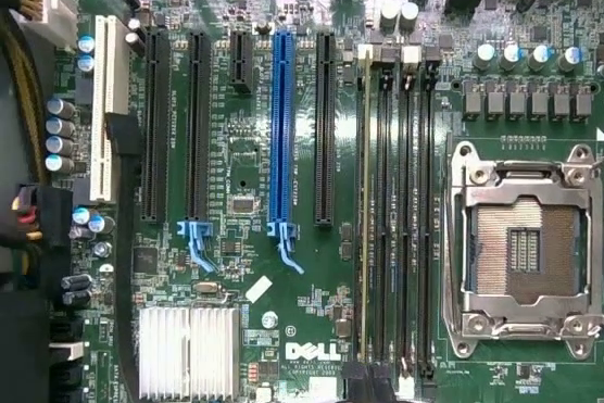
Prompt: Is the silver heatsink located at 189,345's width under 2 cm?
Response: Nope

